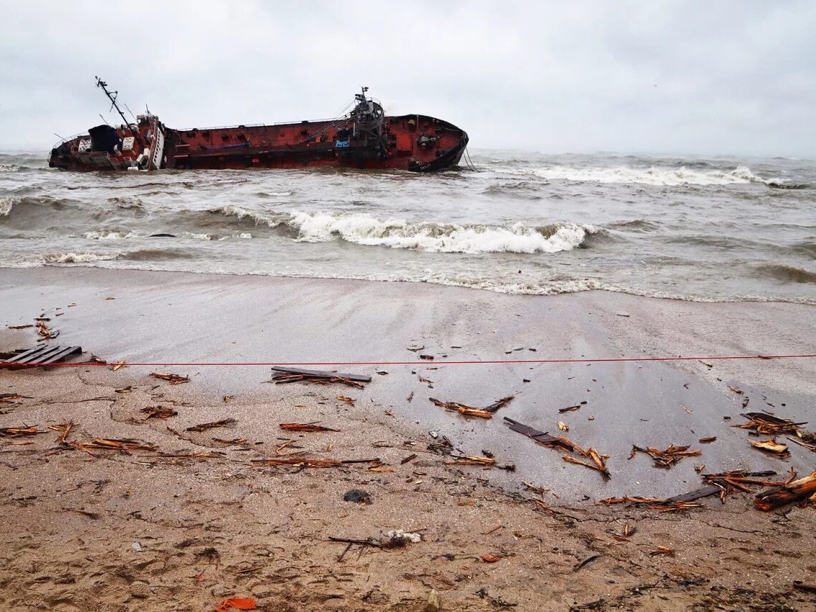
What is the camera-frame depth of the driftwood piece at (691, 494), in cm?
304.5
